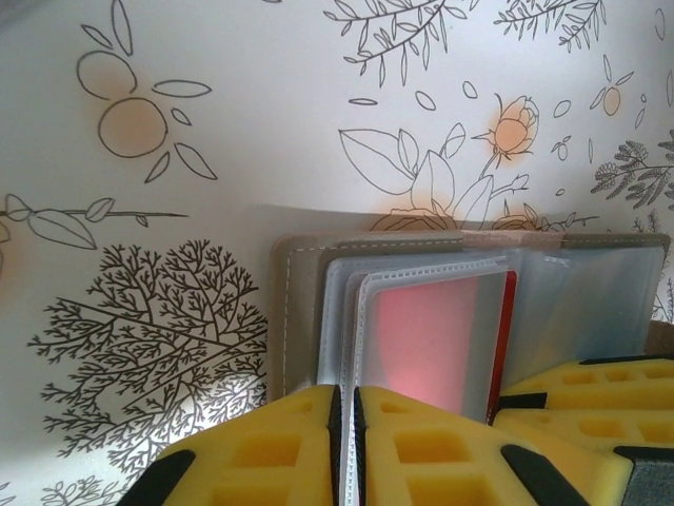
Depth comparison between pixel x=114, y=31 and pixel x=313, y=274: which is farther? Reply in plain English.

It's pixel x=313, y=274.

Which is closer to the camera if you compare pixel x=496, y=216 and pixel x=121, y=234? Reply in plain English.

Closer: pixel x=121, y=234

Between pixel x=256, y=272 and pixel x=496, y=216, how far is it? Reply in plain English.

It's about 3.1 inches.

